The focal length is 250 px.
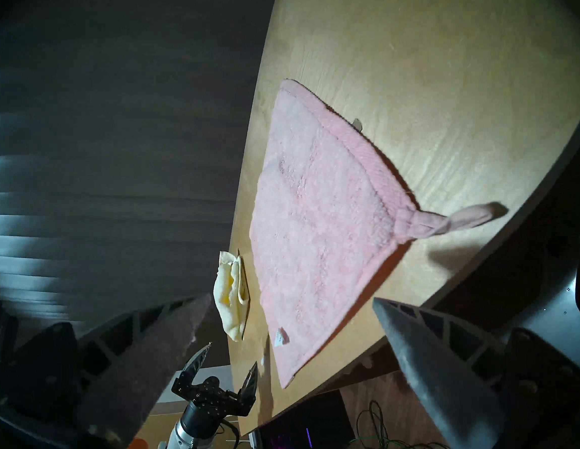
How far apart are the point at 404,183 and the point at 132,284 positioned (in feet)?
6.90

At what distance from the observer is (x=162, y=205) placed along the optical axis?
135.9 cm

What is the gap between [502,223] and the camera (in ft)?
0.32

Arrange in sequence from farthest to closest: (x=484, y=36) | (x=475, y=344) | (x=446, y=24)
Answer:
(x=446, y=24) > (x=484, y=36) > (x=475, y=344)

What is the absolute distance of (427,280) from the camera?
0.14m

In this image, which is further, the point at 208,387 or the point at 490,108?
the point at 208,387

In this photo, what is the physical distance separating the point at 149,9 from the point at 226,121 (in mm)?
550

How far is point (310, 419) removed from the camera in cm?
141.7

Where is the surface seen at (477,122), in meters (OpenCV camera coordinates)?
(0.094, -0.052, 0.109)

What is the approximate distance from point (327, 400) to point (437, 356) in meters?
1.83

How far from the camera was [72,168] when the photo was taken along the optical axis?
1.08 metres

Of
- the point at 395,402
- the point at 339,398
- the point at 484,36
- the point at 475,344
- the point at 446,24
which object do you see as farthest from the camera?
the point at 339,398

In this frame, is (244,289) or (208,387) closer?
(208,387)

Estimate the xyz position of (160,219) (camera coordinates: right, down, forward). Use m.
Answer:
(-0.777, -0.033, 1.417)

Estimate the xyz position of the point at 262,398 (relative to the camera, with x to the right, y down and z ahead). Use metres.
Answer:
(-0.056, 0.356, 0.461)

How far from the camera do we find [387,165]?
0.17 m

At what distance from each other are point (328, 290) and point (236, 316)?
1.533ft

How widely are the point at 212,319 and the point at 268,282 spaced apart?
2183 mm

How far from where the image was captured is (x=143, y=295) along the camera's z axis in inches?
74.08

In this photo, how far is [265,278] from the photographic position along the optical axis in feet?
1.43

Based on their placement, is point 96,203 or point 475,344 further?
point 96,203

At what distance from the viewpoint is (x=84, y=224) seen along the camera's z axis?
4.265 feet

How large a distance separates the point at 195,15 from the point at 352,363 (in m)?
1.15
